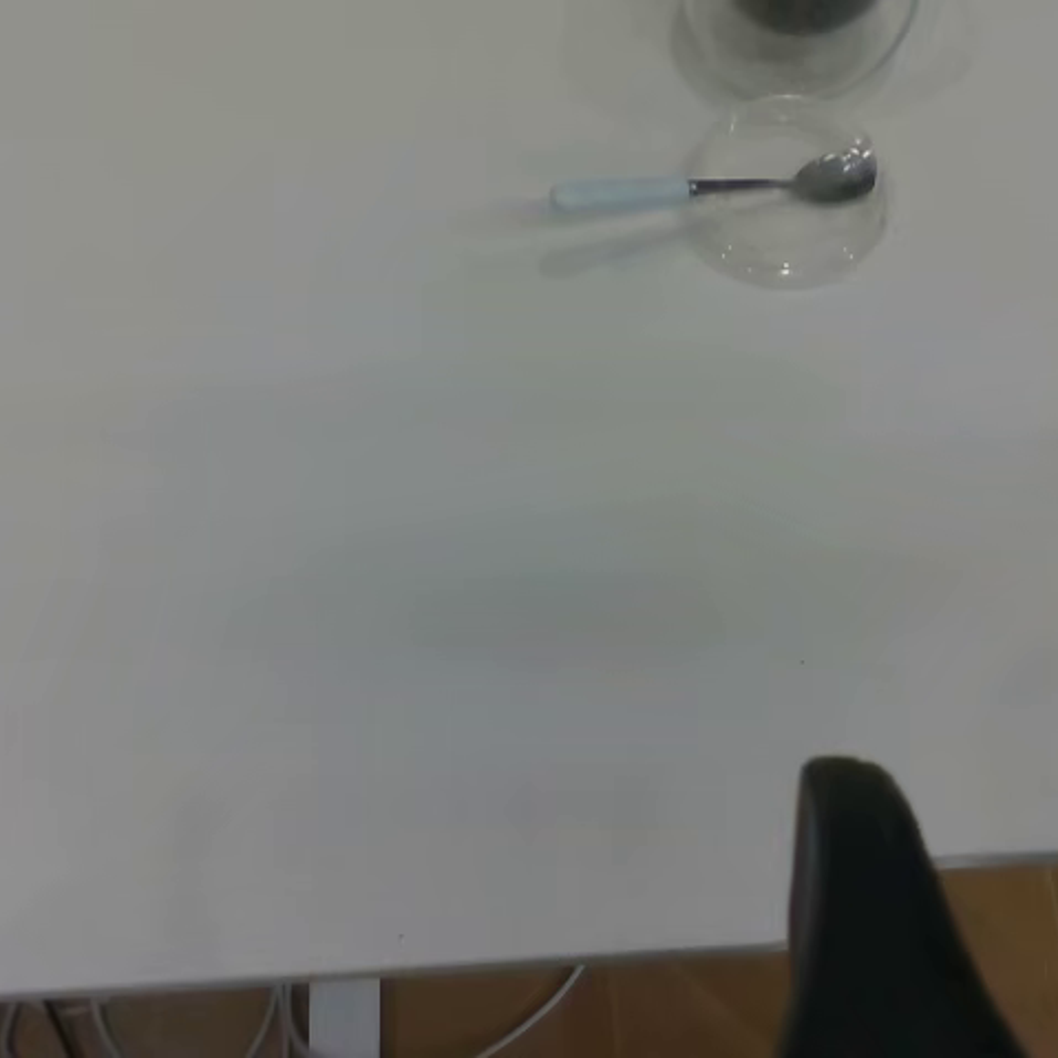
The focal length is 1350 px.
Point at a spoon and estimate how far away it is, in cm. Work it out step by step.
Pixel: (844, 175)
Edge pixels: (561, 213), (876, 168)
Size in the image = √((876 − 561)² + (213 − 168)²) = 318 px
Actual size ≈ 13.4 cm
Distance = focal length × actual size ÷ size in the image = 1350 × 13.4 ÷ 318 = 56.9 cm
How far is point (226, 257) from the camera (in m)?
0.566
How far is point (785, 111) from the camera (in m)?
0.591
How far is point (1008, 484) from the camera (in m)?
0.515
